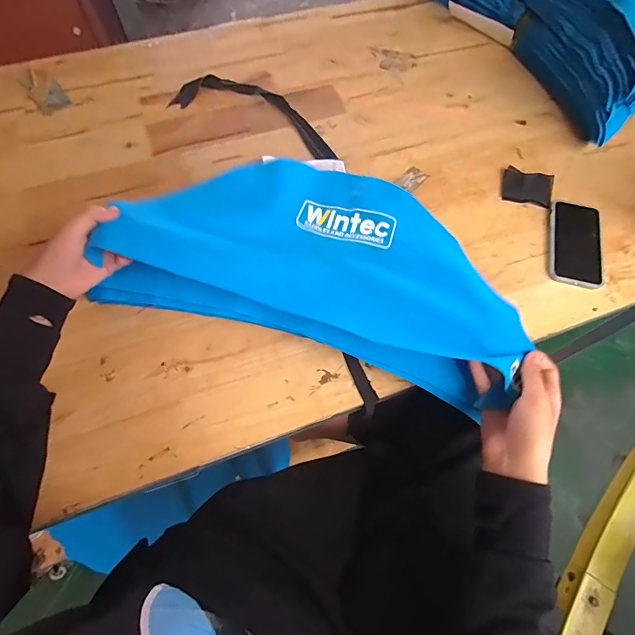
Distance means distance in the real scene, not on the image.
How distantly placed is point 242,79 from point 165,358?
1.763 ft

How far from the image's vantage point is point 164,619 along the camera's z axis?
251mm

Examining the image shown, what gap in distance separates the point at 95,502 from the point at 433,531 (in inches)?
14.74

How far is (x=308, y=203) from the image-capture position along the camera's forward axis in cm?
50.4

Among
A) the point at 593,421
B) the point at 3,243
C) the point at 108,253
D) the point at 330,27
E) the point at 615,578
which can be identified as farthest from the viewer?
the point at 593,421

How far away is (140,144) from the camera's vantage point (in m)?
0.631

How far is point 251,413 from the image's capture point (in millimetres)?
468

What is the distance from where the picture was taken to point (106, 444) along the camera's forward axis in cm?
44.8

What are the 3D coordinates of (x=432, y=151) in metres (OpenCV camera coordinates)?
(0.195, -0.280, 0.652)

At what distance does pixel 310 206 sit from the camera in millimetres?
506

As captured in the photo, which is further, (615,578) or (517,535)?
(615,578)

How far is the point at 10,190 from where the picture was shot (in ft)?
1.928

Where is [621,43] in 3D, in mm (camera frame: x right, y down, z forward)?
(448, -405, 569)

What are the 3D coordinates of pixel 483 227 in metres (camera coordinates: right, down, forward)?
(0.253, -0.137, 0.589)

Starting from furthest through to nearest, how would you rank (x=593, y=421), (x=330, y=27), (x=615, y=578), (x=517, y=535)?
(x=593, y=421), (x=330, y=27), (x=615, y=578), (x=517, y=535)

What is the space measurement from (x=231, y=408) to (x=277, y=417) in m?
0.057

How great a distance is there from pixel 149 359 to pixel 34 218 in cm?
29.1

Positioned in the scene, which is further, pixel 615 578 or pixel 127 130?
pixel 127 130

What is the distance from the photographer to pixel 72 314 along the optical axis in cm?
50.2

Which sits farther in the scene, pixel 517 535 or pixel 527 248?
pixel 527 248

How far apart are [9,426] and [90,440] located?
8.7cm

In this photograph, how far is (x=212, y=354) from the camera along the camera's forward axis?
496 millimetres

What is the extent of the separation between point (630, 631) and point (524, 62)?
1658 millimetres
